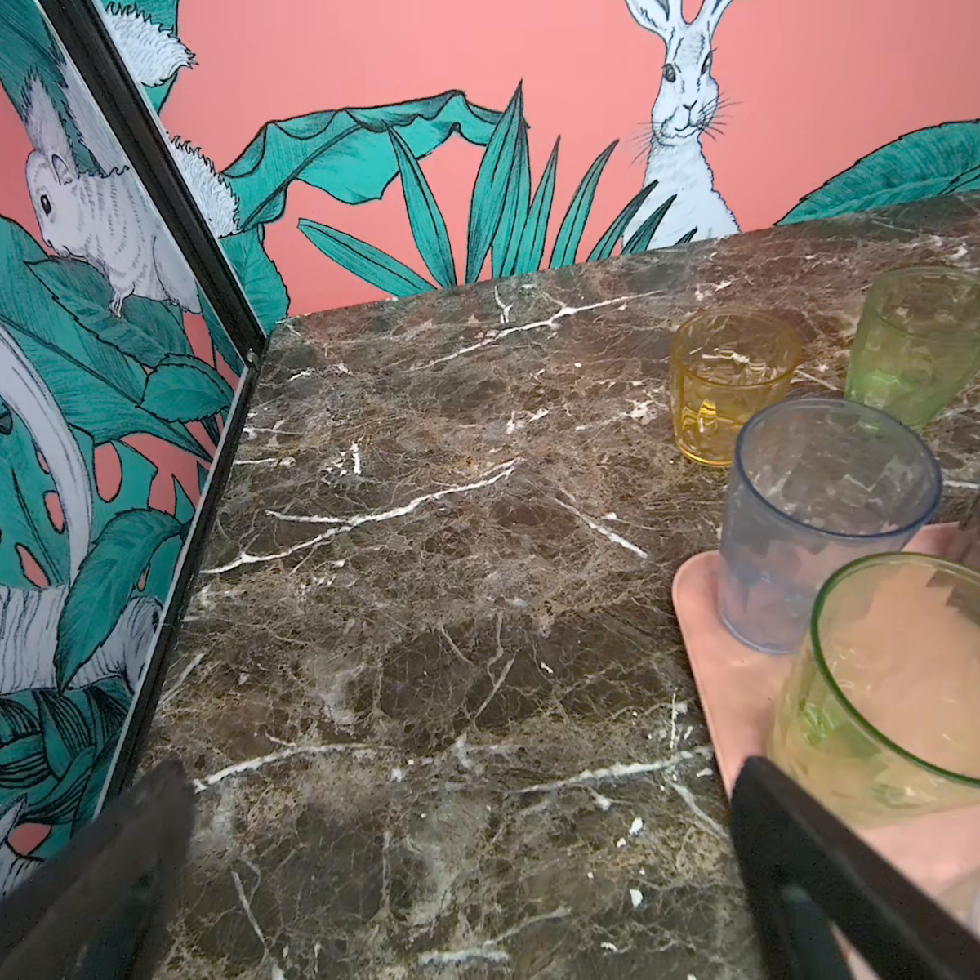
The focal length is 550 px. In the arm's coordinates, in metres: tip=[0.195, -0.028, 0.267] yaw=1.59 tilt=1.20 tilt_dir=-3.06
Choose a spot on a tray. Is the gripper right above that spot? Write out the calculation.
Tray: at (910, 845)
Going straight down, the gripper lands at: (534, 930)
Offset right in the picture ≈ 0.192 m
Offset up in the picture ≈ 0.027 m
Picture right, in the arm's axes = (cos(yaw), sin(yaw)) = (cos(1.59), sin(1.59)) = (-0.019, 1.000)
Picture up, in the arm's axes = (-sin(yaw), cos(yaw)) = (-1.000, -0.019)
Move = offset right * picture right + offset up * picture up = 0.192 * (-0.019, 1.000) + 0.027 * (-1.000, -0.019) = (-0.031, 0.191) m
Goal = tip + move = (0.195, -0.028) + (-0.031, 0.191) = (0.164, 0.163) m
Length of the move = sqrt((-0.031)^2 + 0.191^2) = 0.193 m
Lined up (within 0.02 m)? 0.193 >= 0.02, so no
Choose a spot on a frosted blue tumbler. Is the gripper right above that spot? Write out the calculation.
Frosted blue tumbler: at (834, 487)
Going straight down, the gripper lands at: (534, 930)
Offset right in the picture ≈ 0.184 m
Offset up in the picture ≈ 0.165 m
Picture right, in the arm's axes = (cos(yaw), sin(yaw)) = (cos(1.59), sin(1.59)) = (-0.019, 1.000)
Picture up, in the arm's axes = (-sin(yaw), cos(yaw)) = (-1.000, -0.019)
Move = offset right * picture right + offset up * picture up = 0.184 * (-0.019, 1.000) + 0.165 * (-1.000, -0.019) = (-0.168, 0.181) m
Goal = tip + move = (0.195, -0.028) + (-0.168, 0.181) = (0.027, 0.153) m
Length of the move = sqrt((-0.168)^2 + 0.181^2) = 0.247 m
Lined up (within 0.02 m)? 0.247 >= 0.02, so no
